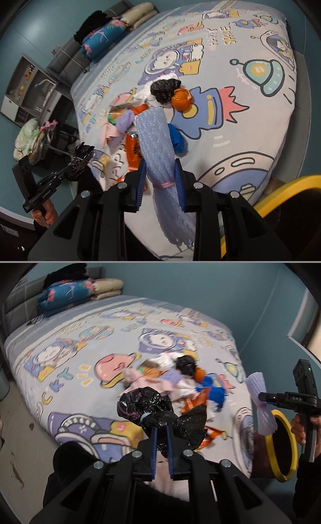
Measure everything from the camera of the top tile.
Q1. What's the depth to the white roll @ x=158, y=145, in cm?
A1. 11.4 cm.

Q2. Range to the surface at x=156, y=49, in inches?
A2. 21.4 in.

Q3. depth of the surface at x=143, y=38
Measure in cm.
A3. 77.7 cm.

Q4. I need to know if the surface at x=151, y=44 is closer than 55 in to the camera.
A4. Yep.

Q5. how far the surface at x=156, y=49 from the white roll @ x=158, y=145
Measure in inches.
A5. 24.2 in.

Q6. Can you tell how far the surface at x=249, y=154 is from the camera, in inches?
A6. 7.0 in.

